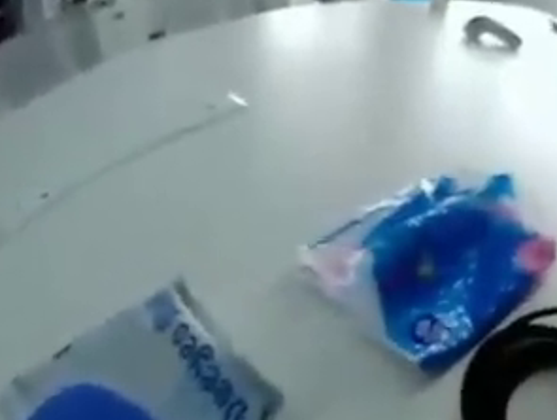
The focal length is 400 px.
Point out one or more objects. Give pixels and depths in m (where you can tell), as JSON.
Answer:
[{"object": "thin clear strip", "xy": [118, 157]}, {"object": "white round table", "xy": [269, 108], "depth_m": 0.429}, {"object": "blue tissue pack", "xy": [435, 267], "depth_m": 0.202}]

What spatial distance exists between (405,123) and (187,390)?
0.308 meters

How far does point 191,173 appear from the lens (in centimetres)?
34.0

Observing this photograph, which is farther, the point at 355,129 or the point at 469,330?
the point at 355,129

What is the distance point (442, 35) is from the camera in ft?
2.352

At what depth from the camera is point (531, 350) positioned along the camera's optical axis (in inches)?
6.19

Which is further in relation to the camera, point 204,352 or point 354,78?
point 354,78

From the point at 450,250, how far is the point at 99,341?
0.203m

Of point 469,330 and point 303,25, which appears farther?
point 303,25

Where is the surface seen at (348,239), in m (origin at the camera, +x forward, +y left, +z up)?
(0.242, -0.043, -0.018)

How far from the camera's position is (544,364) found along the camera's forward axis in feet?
0.503

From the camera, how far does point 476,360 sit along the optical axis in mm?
160

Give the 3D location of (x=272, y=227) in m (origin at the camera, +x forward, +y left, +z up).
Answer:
(0.266, 0.004, -0.011)

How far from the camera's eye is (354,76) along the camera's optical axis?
0.492m

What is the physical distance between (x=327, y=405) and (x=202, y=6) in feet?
4.980

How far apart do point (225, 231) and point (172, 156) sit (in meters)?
0.138

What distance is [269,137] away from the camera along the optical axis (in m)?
0.372

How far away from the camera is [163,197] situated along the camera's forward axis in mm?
318
